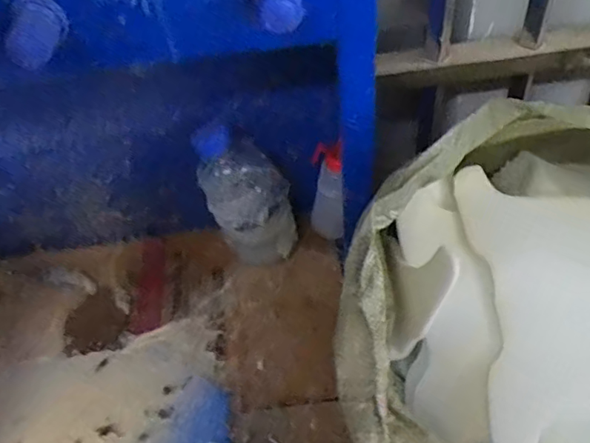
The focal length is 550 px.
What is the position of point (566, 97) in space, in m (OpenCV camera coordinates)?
(0.329, -0.150, 0.661)

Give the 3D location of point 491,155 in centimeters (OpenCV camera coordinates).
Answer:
(22.4, -7.5, 62.4)

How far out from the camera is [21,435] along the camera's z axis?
0.525 metres

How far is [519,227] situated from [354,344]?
22.5 cm

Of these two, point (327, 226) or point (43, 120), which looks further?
point (327, 226)

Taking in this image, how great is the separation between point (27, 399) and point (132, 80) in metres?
0.340

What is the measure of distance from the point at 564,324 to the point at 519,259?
0.066 m

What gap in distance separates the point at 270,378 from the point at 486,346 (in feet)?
0.709

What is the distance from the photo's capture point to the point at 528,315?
1.508 feet

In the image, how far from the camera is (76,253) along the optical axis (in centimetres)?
67.7

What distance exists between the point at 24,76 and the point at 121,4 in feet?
0.406

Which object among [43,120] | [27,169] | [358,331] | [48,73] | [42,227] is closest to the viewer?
[358,331]

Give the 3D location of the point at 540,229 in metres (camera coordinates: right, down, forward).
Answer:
(0.222, 0.007, 0.492)

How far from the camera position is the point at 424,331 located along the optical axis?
46.4cm

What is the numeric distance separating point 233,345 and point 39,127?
0.978 ft

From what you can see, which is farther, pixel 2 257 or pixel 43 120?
pixel 2 257

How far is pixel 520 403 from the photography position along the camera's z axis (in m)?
0.431

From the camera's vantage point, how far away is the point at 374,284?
0.409m

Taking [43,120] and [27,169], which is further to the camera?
[27,169]

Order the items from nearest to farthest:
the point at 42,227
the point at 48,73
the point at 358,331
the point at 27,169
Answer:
1. the point at 358,331
2. the point at 48,73
3. the point at 27,169
4. the point at 42,227

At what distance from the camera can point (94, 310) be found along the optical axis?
24.66 inches

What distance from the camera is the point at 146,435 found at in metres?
0.519

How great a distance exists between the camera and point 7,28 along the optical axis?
34.3 cm
